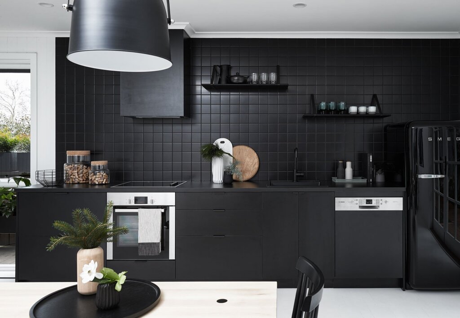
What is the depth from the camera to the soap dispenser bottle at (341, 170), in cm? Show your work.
Edges: (340, 160), (340, 179)
Real size across the line of sight ~ 19.5 cm
Apparent size = 179 - 160 = 19 px
Focal length ~ 370 px
Depth = focal length * real size / apparent size = 370 * 19.5 / 19 = 379.7 cm
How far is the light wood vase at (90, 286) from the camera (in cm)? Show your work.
Edges: (90, 248), (90, 295)
Real size across the line of sight ~ 19.2 cm
Apparent size = 295 - 248 = 47 px
Depth = focal length * real size / apparent size = 370 * 19.2 / 47 = 151.1 cm
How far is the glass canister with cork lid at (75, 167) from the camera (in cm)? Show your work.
Edges: (77, 150), (77, 184)
Real size across the line of sight ~ 34.5 cm
Apparent size = 184 - 150 = 34 px
Depth = focal length * real size / apparent size = 370 * 34.5 / 34 = 375.4 cm
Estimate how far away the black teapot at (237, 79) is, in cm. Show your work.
Edges: (228, 77), (248, 77)
Real size across the line of sight ~ 20.9 cm
Apparent size = 248 - 228 = 20 px
Depth = focal length * real size / apparent size = 370 * 20.9 / 20 = 386.6 cm
